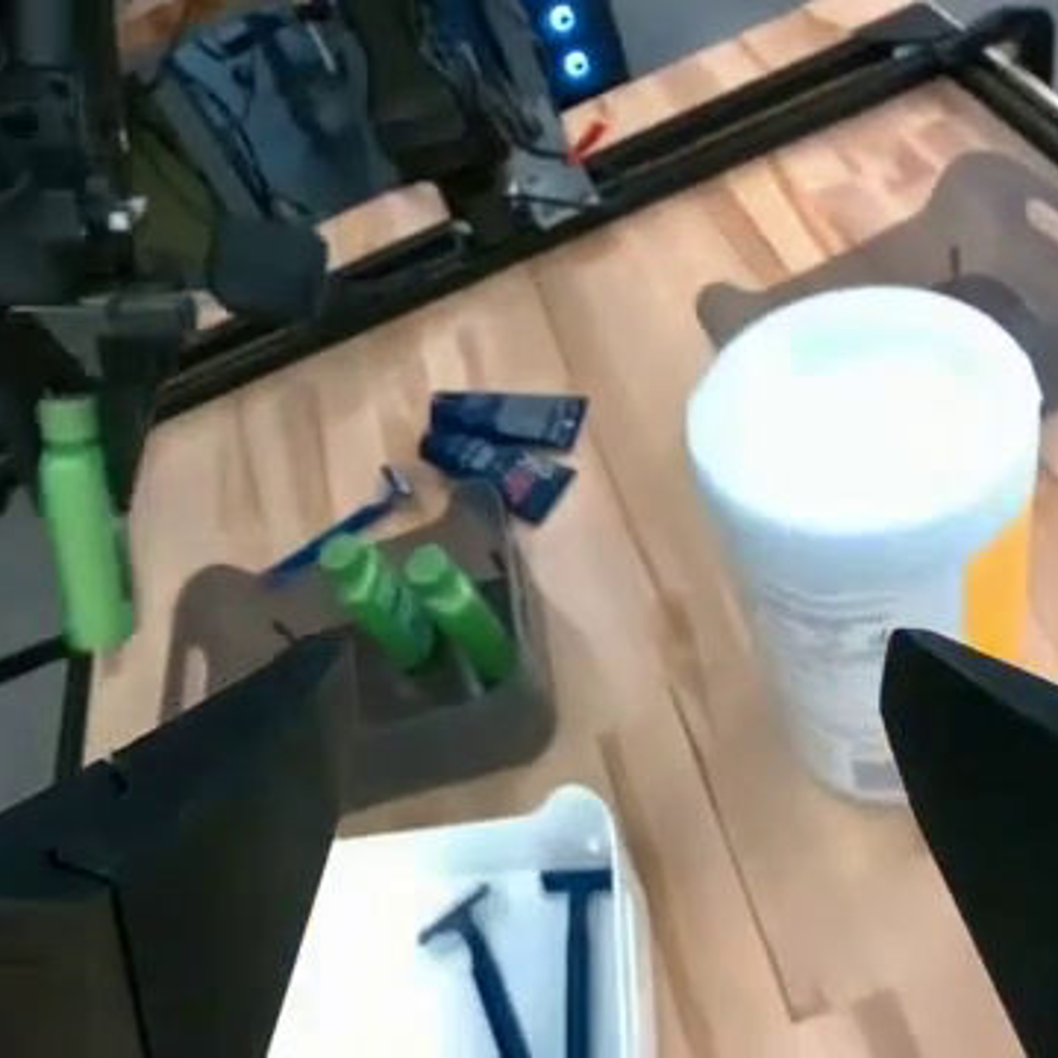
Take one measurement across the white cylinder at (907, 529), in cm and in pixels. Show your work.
Actual size ~ 9.3 cm
Edge pixels: (743, 591), (1035, 481)
Size in pixels = sqrt((1035 - 743)**2 + (591 - 481)**2) = 312 px
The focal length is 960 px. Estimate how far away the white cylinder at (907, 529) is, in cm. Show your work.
Depth = focal length * actual size / size in pixels = 960 * 9.3 / 312 = 28.6 cm
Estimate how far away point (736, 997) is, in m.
0.402
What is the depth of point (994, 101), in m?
0.676
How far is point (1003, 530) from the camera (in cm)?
28.0
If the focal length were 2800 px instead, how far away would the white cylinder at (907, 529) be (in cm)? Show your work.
Depth = focal length * actual size / size in pixels = 2800 * 9.3 / 312 = 83.5 cm
